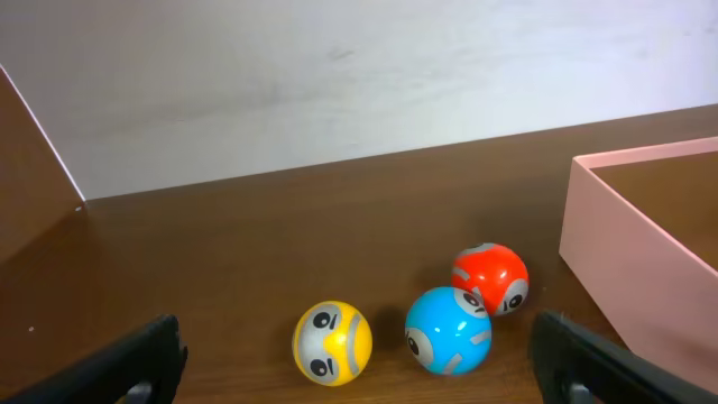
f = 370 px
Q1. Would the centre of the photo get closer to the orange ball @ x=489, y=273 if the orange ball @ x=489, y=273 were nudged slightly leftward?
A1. yes

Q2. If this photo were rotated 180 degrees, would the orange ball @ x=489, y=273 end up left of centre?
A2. yes

